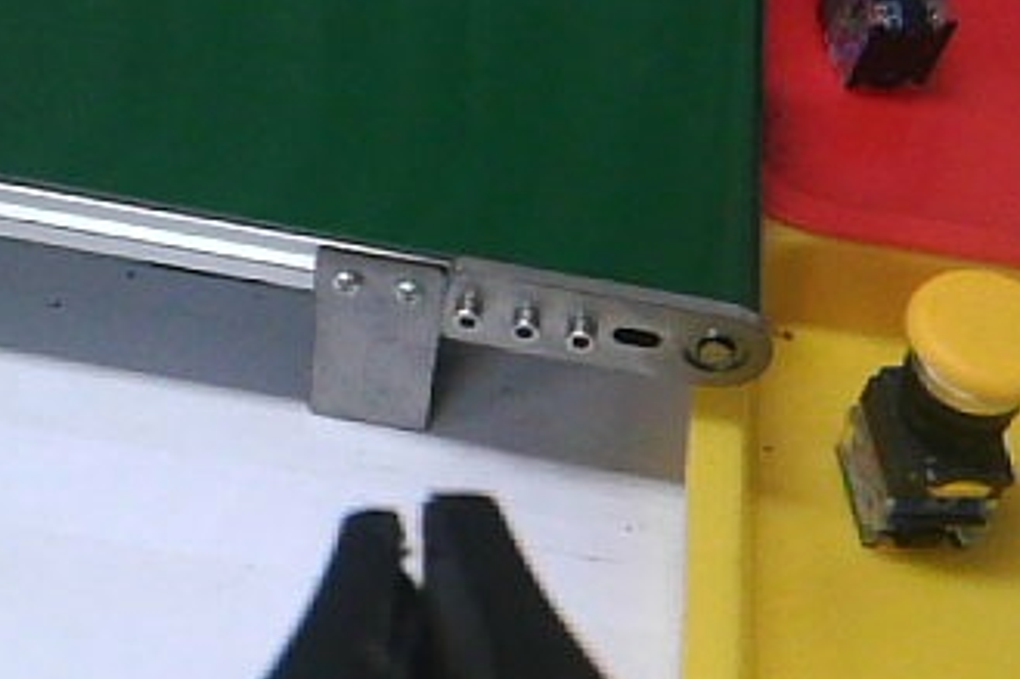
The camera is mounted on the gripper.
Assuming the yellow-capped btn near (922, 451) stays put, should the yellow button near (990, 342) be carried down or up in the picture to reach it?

down

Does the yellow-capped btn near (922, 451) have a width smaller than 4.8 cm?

Yep.

